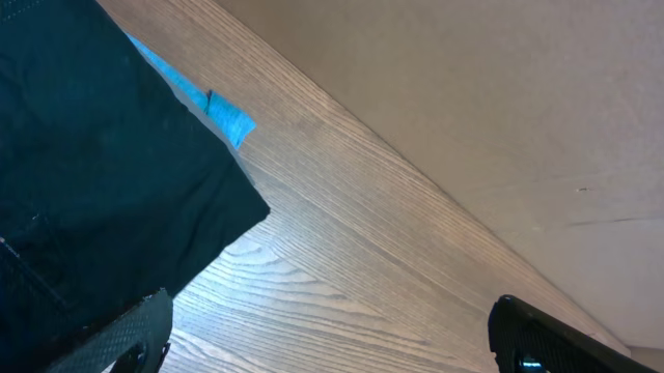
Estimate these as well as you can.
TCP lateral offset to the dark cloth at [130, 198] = left: 16.5 cm
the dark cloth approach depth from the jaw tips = 17.0 cm
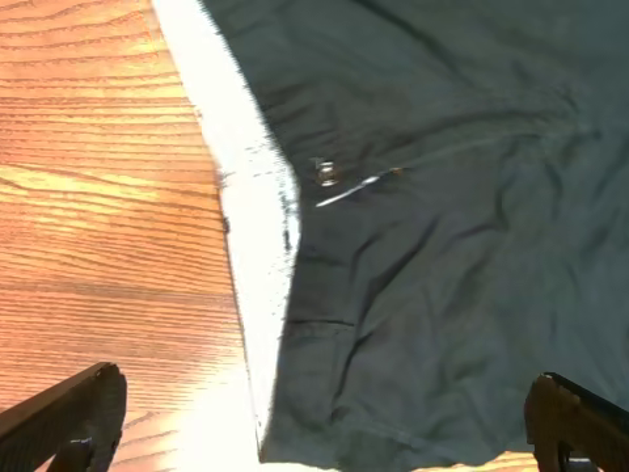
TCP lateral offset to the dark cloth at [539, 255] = right: 16.2 cm
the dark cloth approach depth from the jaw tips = 21.8 cm
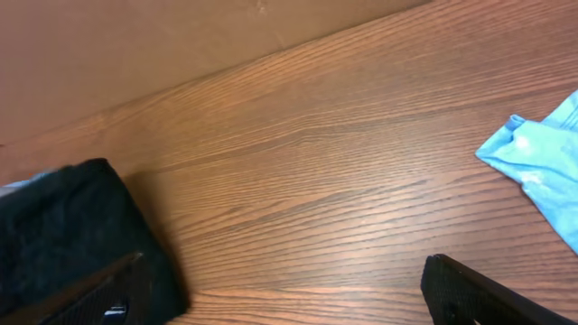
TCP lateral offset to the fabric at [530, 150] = right: 26.4 cm
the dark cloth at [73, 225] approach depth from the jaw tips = 24.4 cm
